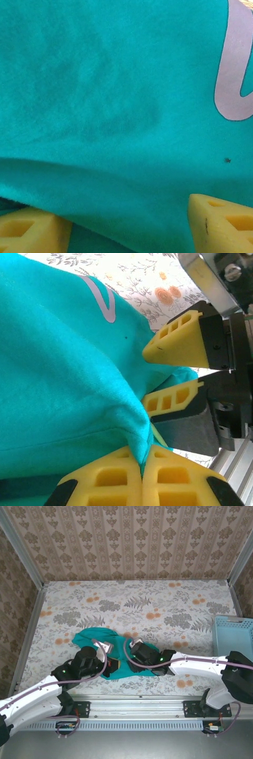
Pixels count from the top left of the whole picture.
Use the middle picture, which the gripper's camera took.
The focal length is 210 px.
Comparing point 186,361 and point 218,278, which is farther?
point 186,361

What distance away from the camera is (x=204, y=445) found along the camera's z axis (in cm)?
12.9

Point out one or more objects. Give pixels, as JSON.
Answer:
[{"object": "t-shirt", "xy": [46, 384]}]

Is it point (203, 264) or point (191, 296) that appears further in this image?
point (191, 296)

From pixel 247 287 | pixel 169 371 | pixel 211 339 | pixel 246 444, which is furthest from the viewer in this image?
pixel 246 444

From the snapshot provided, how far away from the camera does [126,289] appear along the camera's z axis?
0.321 m

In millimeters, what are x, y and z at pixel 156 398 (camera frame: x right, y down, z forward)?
(21, 13, 141)

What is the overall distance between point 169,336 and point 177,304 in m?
0.234

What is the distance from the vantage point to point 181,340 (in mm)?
172

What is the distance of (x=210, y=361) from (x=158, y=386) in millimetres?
54

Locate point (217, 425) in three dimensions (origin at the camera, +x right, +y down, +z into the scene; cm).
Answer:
(5.4, 2.7, 11.7)

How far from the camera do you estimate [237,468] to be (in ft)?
0.956

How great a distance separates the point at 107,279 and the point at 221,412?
0.892ft

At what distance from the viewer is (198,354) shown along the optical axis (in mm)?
179

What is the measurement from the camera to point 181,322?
0.170 meters

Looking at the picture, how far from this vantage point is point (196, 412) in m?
0.106

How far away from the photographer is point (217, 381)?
110 mm

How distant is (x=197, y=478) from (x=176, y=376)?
15.5cm
